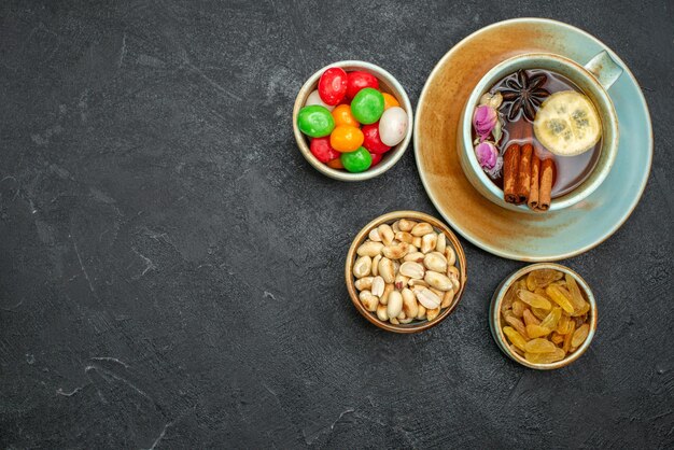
Query: Estimate the distance from the camera to pixel (507, 121). (in metres) Return JSON.
Result: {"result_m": 0.659}
Query: Tell me the distance from the camera to the cup of tea. (in metres) Return JSON.
Result: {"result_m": 0.646}
Query: Give the depth of the white ceramic bowl at (384, 87) relative to the camera. (in metres) Return JSON.
Result: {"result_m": 0.664}
